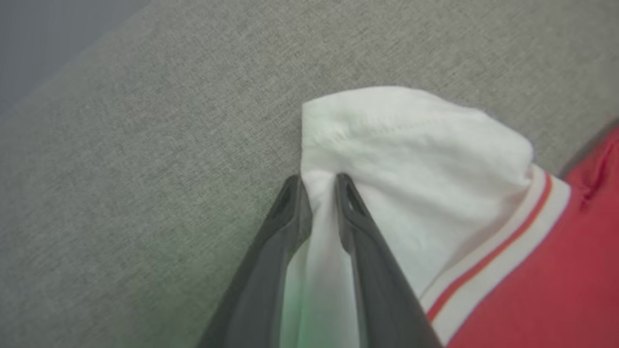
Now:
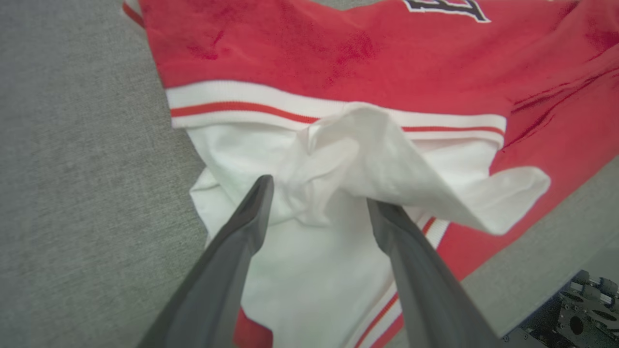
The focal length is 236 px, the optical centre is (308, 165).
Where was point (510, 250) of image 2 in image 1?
out of view
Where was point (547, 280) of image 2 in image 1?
out of view
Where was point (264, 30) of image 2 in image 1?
out of view
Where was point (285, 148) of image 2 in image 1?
out of view
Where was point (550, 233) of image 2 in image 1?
out of view
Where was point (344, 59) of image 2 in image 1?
out of view
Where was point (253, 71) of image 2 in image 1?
out of view
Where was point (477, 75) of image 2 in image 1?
out of view
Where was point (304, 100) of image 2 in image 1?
out of view
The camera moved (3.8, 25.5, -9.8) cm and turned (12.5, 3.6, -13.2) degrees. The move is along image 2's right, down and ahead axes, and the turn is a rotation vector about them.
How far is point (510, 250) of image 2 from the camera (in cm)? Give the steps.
Match in image 1: out of view, so can't triangulate
Depth by eye ~ 13.8 cm
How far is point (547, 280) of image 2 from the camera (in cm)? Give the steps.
Match in image 1: out of view, so can't triangulate
Depth by eye ~ 13.8 cm
